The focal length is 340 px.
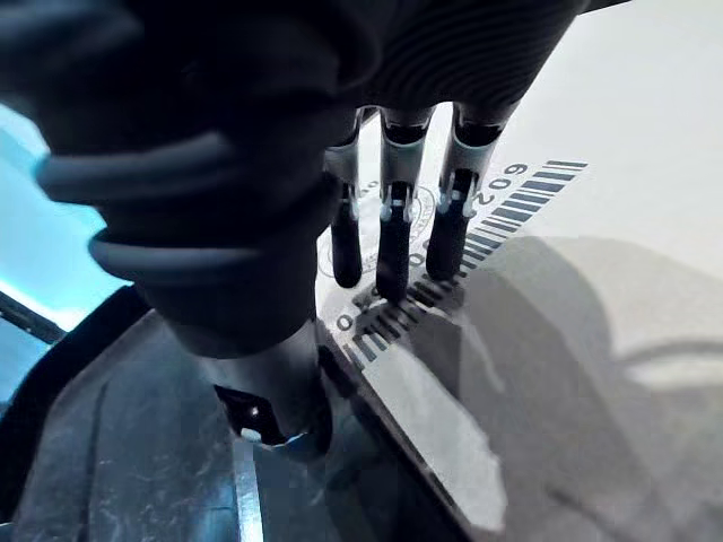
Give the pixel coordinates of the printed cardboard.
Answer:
(610,226)

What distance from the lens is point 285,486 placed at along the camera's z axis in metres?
0.101

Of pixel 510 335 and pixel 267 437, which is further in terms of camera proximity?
pixel 510 335

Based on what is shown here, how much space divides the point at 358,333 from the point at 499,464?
68 millimetres

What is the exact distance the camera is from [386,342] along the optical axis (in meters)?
0.129

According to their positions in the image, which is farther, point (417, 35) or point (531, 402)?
point (531, 402)

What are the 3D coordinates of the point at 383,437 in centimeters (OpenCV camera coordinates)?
(0.9, 4.4, 9.8)

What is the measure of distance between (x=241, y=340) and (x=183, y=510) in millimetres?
88

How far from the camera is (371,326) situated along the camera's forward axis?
13.9cm

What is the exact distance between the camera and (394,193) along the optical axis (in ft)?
0.389

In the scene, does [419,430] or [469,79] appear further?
[419,430]

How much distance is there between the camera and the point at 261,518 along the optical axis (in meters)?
0.097

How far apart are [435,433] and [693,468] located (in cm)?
5.3

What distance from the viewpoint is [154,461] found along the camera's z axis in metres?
0.140

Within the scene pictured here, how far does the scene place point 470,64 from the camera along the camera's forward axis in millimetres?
65

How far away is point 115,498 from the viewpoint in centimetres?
13.6

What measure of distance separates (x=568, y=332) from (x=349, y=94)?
0.086 m

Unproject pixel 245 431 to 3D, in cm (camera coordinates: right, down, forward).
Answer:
(-2.4, 3.3, 7.6)
